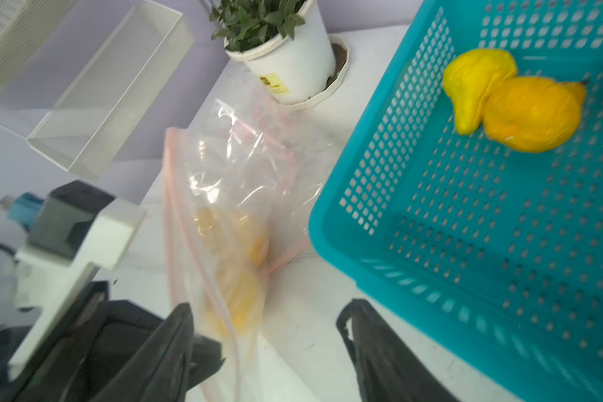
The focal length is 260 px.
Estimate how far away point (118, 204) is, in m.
0.153
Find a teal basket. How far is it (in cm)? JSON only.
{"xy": [488, 239], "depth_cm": 25.1}
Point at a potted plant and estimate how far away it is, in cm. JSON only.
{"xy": [270, 29], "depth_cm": 34.0}
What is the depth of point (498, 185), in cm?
26.6
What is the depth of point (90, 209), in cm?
13.6
